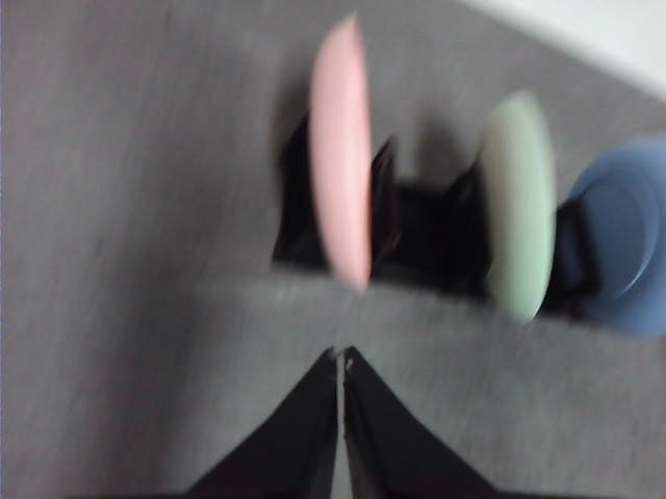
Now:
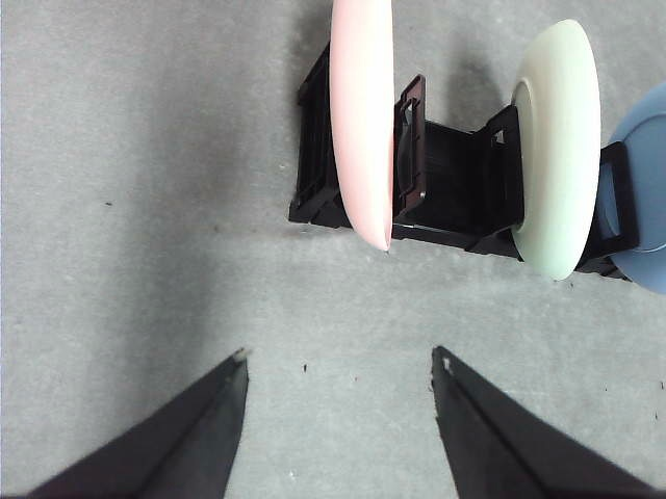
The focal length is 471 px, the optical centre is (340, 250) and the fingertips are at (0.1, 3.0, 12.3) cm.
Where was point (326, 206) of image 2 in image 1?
[308, 248]
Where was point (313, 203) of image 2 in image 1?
[296, 246]
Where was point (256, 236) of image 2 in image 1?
[241, 275]
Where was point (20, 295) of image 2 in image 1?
[10, 327]
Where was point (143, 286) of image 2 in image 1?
[130, 320]
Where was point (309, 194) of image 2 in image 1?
[292, 238]
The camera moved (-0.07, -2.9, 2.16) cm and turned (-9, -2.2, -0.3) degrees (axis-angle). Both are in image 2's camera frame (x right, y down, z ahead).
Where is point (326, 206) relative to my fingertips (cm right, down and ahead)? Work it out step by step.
Match in image 1: (308, 248)
Lens distortion: small
Without the rotation = (308, 248) rotated by (9, 2.2, 0.3) degrees = (326, 173)
Shift in y = 173 - 206 = -33 px
Pixels from centre = 173 - 250 = -77 px
Depth = (focal length * move down - pixels from centre * move ahead) / shift = (471 * (-2.9) - (-77) * 2.16) / (-33) = (-1365.9 - (-166.32)) / (-33) = -1199.58 / (-33) = 36.4 cm
Right of the camera = (x - centre x) * depth / focal length = (326 - 340) * 36.4 / 471 = -1.1 cm
Down from the camera = (y - centre y) * depth / focal length = (206 - 250) * 36.4 / 471 = -3.4 cm
Offset = (right, down, depth) - fingertips = (-1.1, -3.4, 36.4) - (0.1, 3.0, 12.3) = (-1.2, -6.4, 24.1) cm
Would the fingertips close on that exact spot? no
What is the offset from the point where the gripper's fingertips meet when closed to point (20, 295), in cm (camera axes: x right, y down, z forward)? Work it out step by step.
Match in image 1: (10, 327)
Lens distortion: small
Without the rotation = (10, 327) rotated by (9, 2.2, 0.3) degrees = (40, 250)
Shift in y = 250 - 295 = -45 px
Pixels from centre = 250 - 250 = 0 px
Depth = (focal length * move down - pixels from centre * move ahead) / shift = (471 * (-2.9) - 0 * 2.16) / (-45) = (-1365.9 - 0) / (-45) = -1365.9 / (-45) = 30.4 cm
Right of the camera ~ -20.5 cm
Down from the camera ~ 2.9 cm
Offset = (right, down, depth) - fingertips = (-20.5, 2.9, 30.4) - (0.1, 3.0, 12.3) = (-20.6, -0.1, 18.1) cm
Would the fingertips close on that exact spot? no
